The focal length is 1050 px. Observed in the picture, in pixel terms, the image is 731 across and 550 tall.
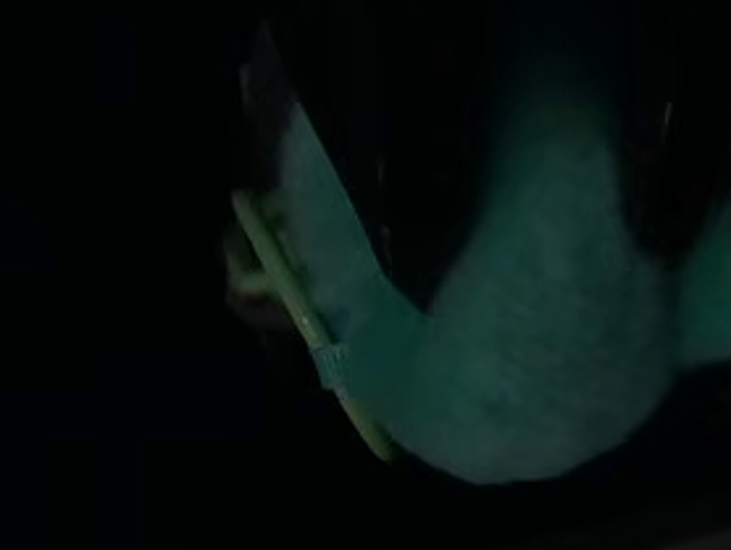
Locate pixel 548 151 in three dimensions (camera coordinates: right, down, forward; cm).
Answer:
(1.4, -0.9, 8.0)

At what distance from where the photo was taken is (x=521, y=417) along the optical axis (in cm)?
9.5

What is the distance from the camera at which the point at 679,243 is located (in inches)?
3.33

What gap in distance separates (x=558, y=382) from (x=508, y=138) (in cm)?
2.3

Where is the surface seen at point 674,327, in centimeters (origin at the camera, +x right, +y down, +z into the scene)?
(2.8, 0.5, 9.4)

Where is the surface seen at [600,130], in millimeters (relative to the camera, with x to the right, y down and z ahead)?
(18, -11, 79)

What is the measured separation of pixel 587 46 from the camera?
77 millimetres

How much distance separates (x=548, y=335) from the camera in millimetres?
88

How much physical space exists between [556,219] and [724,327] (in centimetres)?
2.6

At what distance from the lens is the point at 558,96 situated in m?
0.079

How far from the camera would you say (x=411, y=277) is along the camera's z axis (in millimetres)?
92

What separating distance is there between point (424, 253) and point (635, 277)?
0.69 inches

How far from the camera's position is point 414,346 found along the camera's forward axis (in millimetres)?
101

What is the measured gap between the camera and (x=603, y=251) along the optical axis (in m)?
0.084

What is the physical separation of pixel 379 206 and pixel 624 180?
19 millimetres

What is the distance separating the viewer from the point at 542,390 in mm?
92
